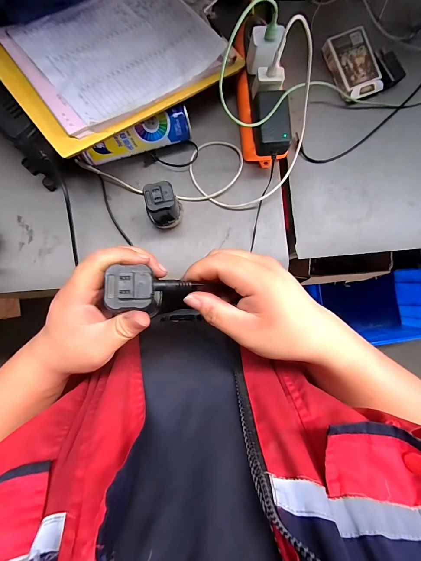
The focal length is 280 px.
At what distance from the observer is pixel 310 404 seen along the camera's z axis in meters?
0.252

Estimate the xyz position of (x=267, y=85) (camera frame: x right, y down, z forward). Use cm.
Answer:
(7.9, -27.0, 38.4)

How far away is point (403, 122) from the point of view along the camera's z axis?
17.97 inches

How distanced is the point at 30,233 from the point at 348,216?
506 mm

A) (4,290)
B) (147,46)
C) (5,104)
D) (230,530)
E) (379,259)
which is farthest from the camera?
(379,259)

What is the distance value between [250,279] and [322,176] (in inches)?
13.06

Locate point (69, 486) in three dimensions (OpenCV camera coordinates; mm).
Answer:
(-94, 137, 185)

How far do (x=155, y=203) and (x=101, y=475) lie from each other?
28.8 centimetres

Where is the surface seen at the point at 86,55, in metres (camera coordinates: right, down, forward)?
(-0.162, -0.294, 0.363)

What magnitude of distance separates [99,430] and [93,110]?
1.172 ft

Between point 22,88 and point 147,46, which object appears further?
point 147,46

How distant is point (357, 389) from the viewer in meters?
0.264

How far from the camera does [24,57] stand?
0.348 metres

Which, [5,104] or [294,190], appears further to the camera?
[294,190]

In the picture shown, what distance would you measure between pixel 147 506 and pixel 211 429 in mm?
73

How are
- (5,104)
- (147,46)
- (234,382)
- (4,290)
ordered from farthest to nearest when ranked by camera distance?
(4,290) → (147,46) → (5,104) → (234,382)

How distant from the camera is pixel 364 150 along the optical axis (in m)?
0.454

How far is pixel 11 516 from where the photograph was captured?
17.4 centimetres

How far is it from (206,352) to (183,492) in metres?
0.156

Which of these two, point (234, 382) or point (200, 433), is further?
point (234, 382)

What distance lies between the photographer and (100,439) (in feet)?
0.700

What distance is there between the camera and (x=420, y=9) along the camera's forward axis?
452 millimetres

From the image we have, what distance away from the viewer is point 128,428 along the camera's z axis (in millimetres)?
230
